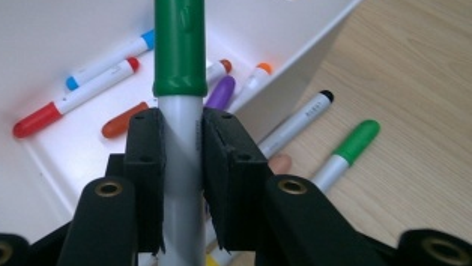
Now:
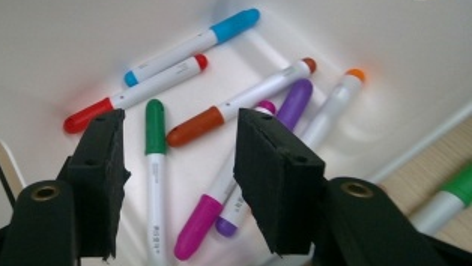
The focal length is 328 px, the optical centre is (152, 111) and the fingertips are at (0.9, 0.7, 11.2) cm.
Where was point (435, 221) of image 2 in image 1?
[328, 179]
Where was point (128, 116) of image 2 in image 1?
[72, 116]
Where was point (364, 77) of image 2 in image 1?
[270, 69]
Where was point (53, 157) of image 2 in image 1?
[4, 162]
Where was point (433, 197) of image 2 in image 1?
[327, 161]
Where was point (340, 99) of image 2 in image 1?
[251, 88]
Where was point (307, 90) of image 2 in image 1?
[230, 86]
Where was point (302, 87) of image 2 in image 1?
[225, 84]
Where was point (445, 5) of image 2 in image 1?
[306, 2]
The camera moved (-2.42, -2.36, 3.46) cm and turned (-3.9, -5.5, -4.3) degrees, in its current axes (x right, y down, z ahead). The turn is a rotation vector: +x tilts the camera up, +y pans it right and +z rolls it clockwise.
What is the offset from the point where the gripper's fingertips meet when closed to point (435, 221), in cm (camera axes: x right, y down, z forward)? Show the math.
Match in image 1: (328, 179)
Lens distortion: small
Corrected for the turn = (328, 179) rotated by (3.9, 5.5, 4.3) degrees = (363, 174)
Parallax in x = 363 - 435 = -72 px
Pixels from centre = 363 - 152 = 211 px
Depth = (focal length * move right - pixels from centre * move ahead) / parallax = (328 * (-2.42) - 211 * 3.46) / (-72) = (-793.76 - 730.06) / (-72) = -1523.82 / (-72) = 21.2 cm
Right of the camera: about 18.5 cm
Down from the camera: about 7.2 cm
Offset = (right, down, depth) - fingertips = (18.5, 7.2, 21.2) - (0.9, 0.7, 11.2) = (17.6, 6.5, 10.0) cm
Would the fingertips close on that exact spot? no
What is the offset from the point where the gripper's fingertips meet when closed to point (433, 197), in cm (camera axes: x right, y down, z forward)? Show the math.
Match in image 1: (327, 161)
Lens distortion: small
Corrected for the turn = (327, 161) rotated by (3.9, 5.5, 4.3) degrees = (364, 155)
Parallax in x = 364 - 433 = -69 px
Pixels from centre = 364 - 152 = 212 px
Depth = (focal length * move right - pixels from centre * move ahead) / parallax = (328 * (-2.42) - 212 * 3.46) / (-69) = (-793.76 - 733.52) / (-69) = -1527.28 / (-69) = 22.1 cm
Right of the camera: about 19.1 cm
Down from the camera: about 5.9 cm
Offset = (right, down, depth) - fingertips = (19.1, 5.9, 22.1) - (0.9, 0.7, 11.2) = (18.2, 5.2, 10.9) cm
Would the fingertips close on that exact spot? no
